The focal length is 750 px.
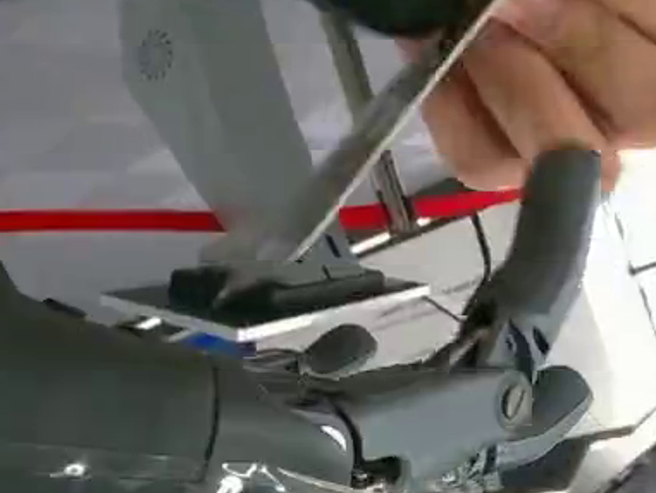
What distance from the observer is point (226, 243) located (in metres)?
1.29

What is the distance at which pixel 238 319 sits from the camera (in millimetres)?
1109

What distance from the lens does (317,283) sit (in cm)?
124.5

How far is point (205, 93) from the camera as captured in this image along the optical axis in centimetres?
129.2

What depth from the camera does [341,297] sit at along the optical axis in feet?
4.08
